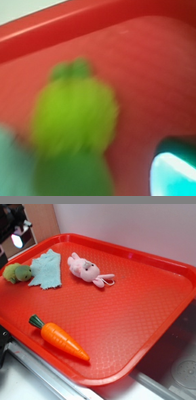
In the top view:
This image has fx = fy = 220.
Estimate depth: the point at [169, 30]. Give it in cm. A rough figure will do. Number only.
14

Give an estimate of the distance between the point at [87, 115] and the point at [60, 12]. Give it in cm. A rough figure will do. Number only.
6

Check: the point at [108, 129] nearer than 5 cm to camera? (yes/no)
no

